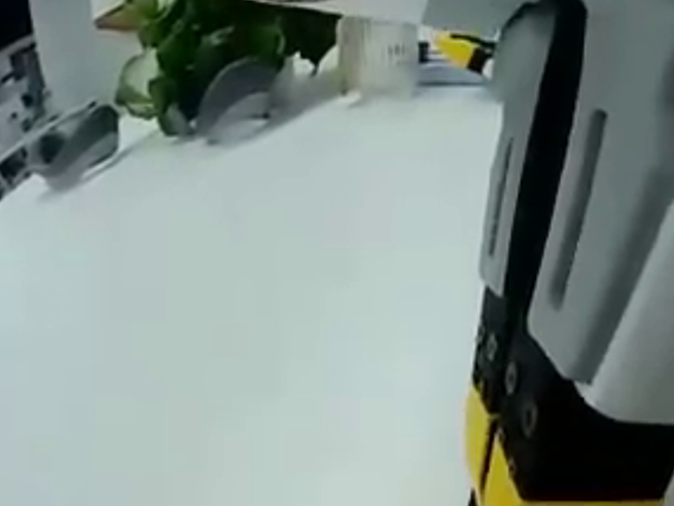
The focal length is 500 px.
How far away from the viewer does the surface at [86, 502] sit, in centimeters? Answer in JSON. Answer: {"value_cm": 17.6}
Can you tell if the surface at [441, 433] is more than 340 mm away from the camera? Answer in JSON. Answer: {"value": false}
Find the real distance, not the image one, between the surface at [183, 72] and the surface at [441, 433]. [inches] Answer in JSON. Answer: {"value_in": 22.6}
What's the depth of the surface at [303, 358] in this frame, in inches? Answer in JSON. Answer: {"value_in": 8.3}
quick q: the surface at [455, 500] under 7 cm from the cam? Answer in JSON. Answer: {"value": false}
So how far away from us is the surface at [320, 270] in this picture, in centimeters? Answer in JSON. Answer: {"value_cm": 26.9}
